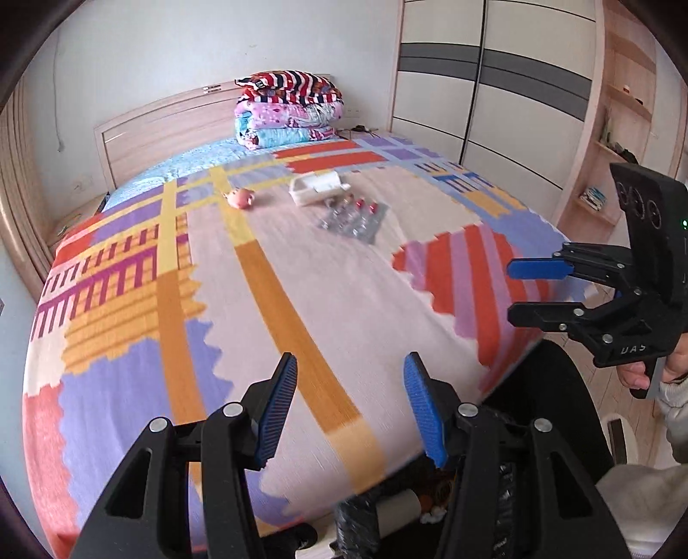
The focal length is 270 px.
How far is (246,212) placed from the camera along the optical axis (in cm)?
27.9

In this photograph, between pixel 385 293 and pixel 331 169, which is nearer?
pixel 385 293

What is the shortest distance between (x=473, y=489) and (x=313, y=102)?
5.643 ft

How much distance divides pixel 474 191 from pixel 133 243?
1.630 ft

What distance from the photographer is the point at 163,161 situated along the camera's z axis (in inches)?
49.50

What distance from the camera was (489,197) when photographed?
0.369 metres

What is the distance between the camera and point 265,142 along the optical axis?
127.1 cm

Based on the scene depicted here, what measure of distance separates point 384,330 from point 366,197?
7.88 inches

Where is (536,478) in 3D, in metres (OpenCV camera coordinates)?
(0.049, 0.048, 0.043)

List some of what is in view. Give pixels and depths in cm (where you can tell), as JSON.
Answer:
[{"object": "black-lined bin", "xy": [387, 523]}, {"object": "wardrobe", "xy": [495, 86]}, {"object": "black chair", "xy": [555, 387], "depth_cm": 31.2}, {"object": "white box", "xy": [315, 187]}, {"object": "pink round toy", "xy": [240, 199], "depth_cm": 27.0}, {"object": "patterned bed", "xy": [300, 275], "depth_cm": 21.7}]

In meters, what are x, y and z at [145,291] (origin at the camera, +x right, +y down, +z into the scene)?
(-0.188, -0.002, 0.189)

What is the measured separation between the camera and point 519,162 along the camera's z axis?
1270 millimetres

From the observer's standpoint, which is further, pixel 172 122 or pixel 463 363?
pixel 172 122

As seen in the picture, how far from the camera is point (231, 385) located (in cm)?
14.7

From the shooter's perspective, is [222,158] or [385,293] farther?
[222,158]

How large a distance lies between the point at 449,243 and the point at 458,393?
16.3 cm

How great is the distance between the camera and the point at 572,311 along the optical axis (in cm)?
12.5

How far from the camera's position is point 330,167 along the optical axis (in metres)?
0.381
